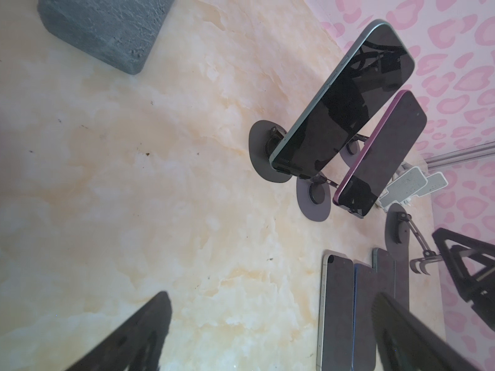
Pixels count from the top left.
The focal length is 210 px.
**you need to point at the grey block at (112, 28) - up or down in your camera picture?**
Up.

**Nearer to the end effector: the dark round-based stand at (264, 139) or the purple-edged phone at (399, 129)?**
The dark round-based stand.

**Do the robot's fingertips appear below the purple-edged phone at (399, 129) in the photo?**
Yes.

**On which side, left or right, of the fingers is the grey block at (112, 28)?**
Left.

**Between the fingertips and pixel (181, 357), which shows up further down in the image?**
Pixel (181, 357).

